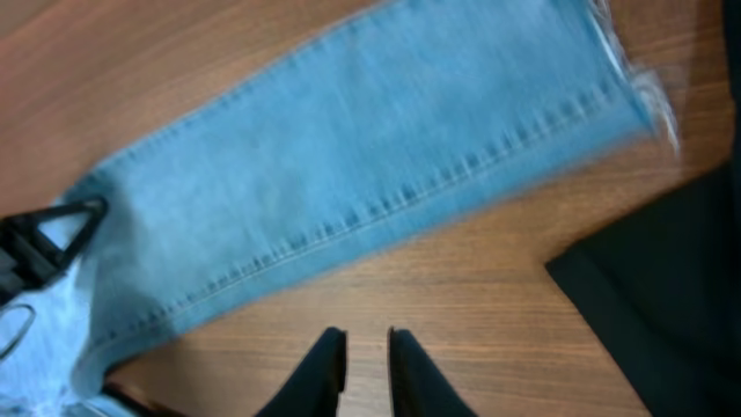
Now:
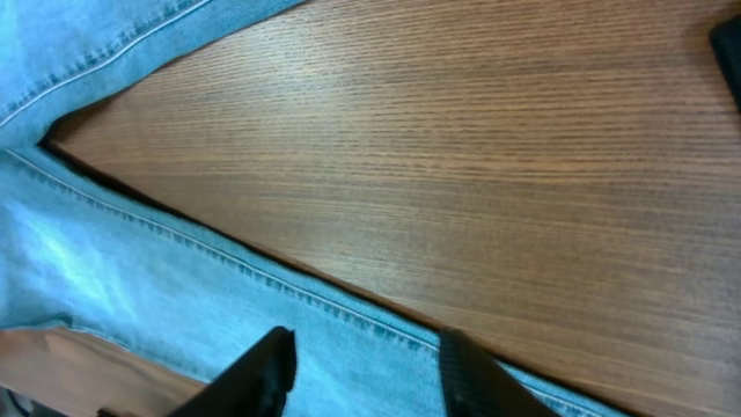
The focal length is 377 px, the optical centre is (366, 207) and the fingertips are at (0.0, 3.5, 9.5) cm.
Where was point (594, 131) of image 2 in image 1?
[494, 323]
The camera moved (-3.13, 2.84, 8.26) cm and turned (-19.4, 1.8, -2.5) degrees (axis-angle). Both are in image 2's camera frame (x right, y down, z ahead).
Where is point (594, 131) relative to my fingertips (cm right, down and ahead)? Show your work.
Match in image 1: (494, 323)
Lens distortion: small
With the camera's turn undone = (494, 323) rotated by (19.4, -1.8, 2.5) degrees = (473, 196)
Shift in x = 473 - 594 = -121 px
Pixels from centre = 473 - 366 = 107 px
Depth = (focal length * move right - pixels from centre * move ahead) / shift = (377 * (-3.13) - 107 * 8.26) / (-121) = (-1180.01 - 883.82) / (-121) = -2063.83 / (-121) = 17.1 cm
Right of the camera = (x - centre x) * depth / focal length = (594 - 366) * 17.1 / 377 = 10.3 cm
Down from the camera = (y - centre y) * depth / focal length = (131 - 207) * 17.1 / 377 = -3.4 cm
From the fingertips = (right, down, depth) - fingertips = (10.3, -3.4, 17.1) - (0.0, 3.5, 9.5) = (10.3, -6.9, 7.6) cm
Between the fingers? no
